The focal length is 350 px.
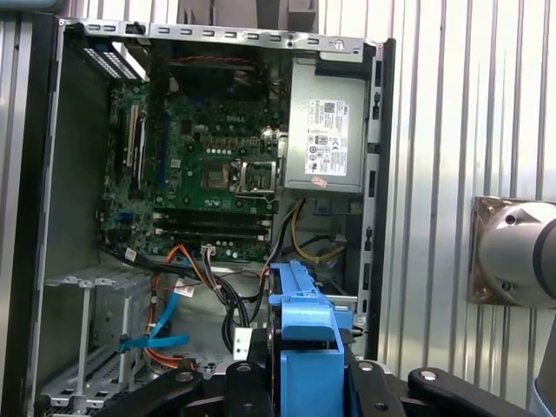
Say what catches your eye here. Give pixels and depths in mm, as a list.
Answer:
- power supply [326,130]: 352 mm

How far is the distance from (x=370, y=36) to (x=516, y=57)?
22.7cm

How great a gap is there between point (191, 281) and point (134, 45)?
0.933 feet

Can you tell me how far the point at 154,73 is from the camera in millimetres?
435

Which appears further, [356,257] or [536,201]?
[536,201]

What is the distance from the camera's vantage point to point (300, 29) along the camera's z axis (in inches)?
19.79

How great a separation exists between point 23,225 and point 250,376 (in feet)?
1.072

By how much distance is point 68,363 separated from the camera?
411 millimetres

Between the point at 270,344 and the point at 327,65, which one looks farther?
the point at 327,65

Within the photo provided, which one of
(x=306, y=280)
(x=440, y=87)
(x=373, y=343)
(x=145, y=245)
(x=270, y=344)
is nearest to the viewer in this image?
(x=270, y=344)

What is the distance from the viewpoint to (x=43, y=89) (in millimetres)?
332

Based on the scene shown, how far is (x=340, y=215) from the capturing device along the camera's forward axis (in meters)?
0.498

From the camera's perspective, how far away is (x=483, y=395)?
10.0cm

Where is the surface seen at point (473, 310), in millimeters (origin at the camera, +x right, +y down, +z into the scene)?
(297, 147, 512)

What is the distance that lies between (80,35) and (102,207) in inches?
8.60

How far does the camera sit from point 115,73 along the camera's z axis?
463 mm

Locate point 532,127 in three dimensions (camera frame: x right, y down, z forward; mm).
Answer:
(392, -130, 520)

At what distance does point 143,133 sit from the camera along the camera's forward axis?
0.420 meters
